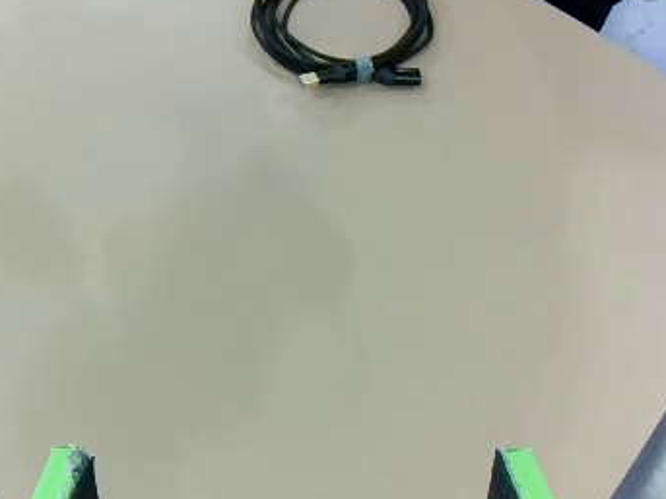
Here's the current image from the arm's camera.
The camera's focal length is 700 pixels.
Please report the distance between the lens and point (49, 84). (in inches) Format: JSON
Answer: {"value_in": 22.0}
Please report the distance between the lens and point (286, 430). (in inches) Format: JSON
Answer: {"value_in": 17.0}
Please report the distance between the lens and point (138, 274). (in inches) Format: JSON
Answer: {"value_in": 18.9}
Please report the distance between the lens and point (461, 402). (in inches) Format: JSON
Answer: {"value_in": 17.3}
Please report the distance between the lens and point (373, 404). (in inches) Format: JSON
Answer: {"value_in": 17.3}
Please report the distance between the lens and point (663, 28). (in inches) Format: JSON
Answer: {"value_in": 70.2}
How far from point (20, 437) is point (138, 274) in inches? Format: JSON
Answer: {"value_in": 5.5}
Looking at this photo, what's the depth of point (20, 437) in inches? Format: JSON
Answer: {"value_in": 16.8}
